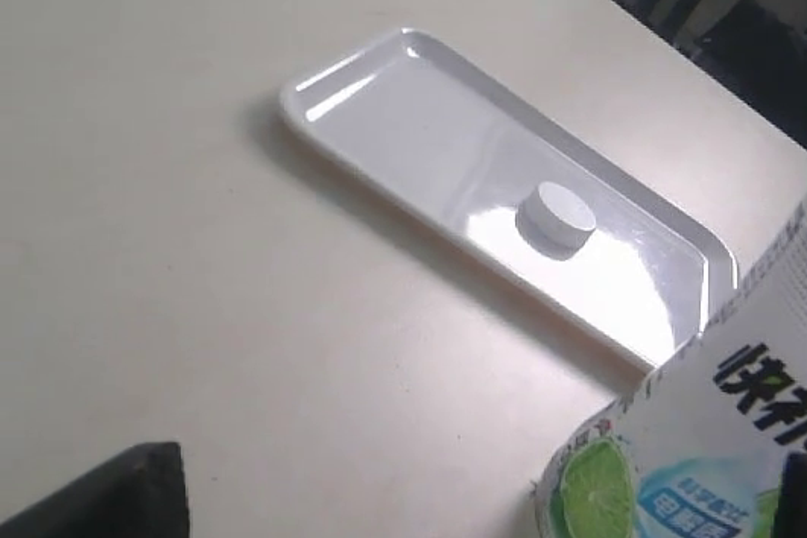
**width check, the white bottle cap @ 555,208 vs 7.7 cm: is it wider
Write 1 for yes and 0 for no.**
0

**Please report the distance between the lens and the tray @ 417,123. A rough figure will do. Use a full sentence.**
The distance between the camera and the tray @ 417,123 comes out to 40 cm.

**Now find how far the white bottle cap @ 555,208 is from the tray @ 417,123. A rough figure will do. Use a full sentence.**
The 3D distance between the tray @ 417,123 and the white bottle cap @ 555,208 comes to 9 cm.

